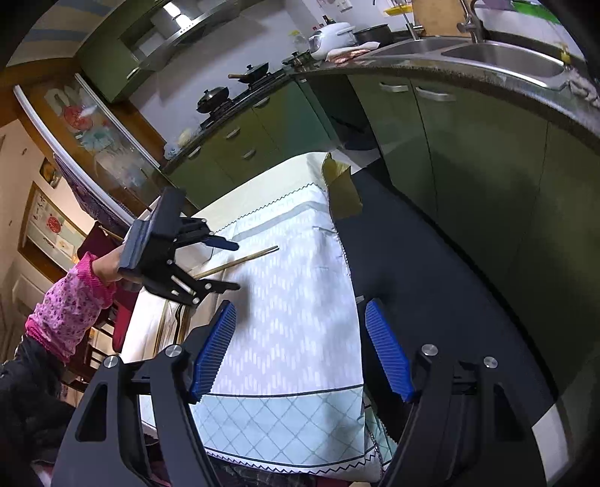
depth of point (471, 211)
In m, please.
0.563 m.
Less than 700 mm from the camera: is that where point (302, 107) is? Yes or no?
No.
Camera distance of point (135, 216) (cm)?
113.9 cm.
